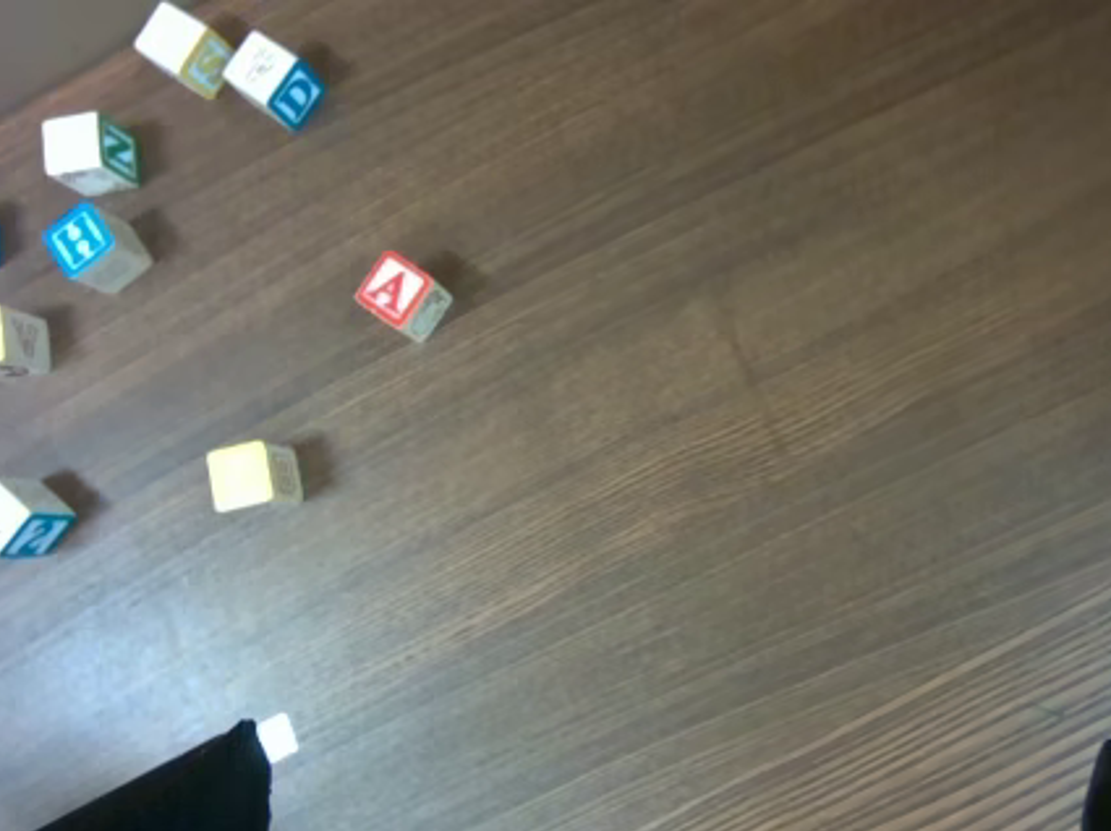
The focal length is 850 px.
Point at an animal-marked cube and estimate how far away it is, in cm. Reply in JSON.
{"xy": [95, 246], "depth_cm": 43.1}
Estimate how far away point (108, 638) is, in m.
0.440
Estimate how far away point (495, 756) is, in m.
0.417
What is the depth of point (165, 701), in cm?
43.4
